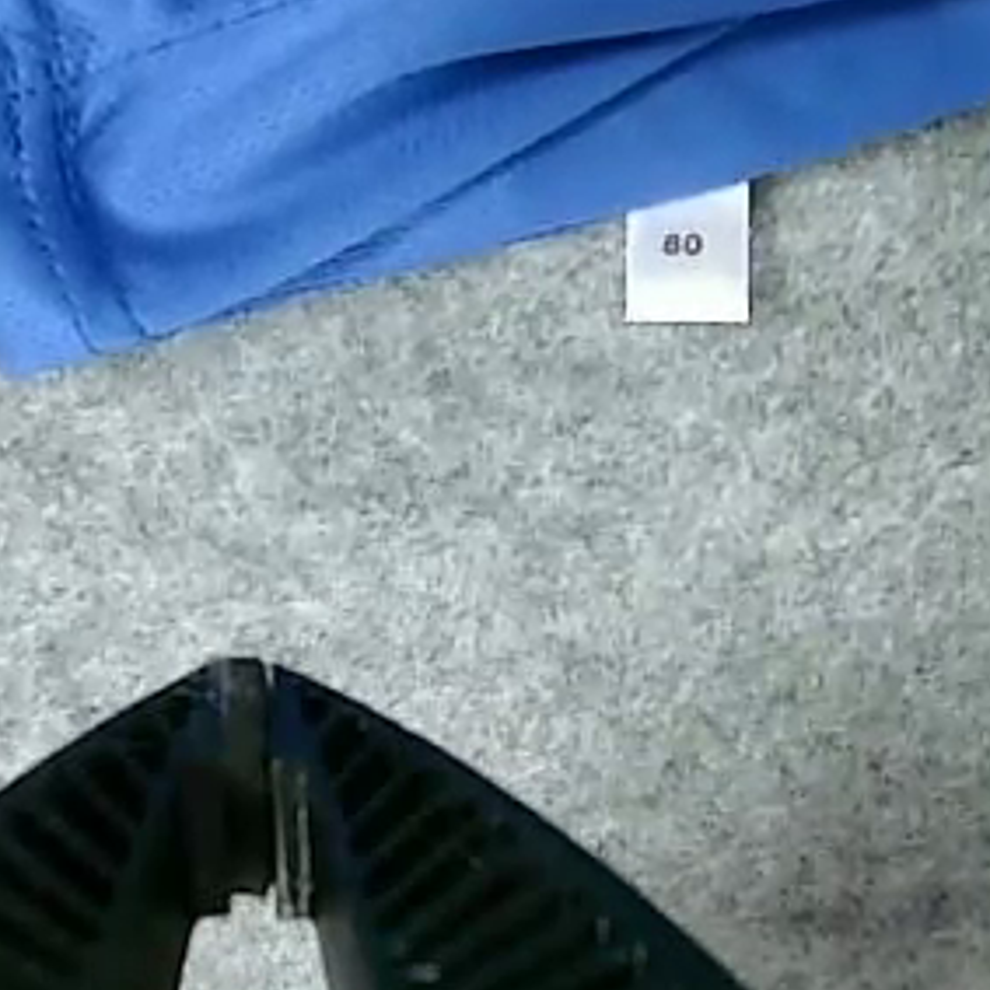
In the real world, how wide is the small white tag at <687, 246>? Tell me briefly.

Approximately 0.014 meters.

